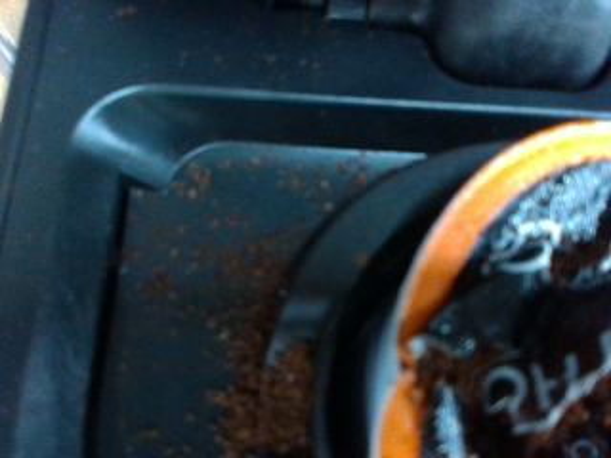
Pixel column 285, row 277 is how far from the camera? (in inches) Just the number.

2.7

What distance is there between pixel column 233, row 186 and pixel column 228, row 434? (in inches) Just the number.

1.1

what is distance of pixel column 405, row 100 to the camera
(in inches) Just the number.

2.7

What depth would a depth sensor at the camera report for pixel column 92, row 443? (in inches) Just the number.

2.4

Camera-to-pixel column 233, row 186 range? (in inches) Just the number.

2.9

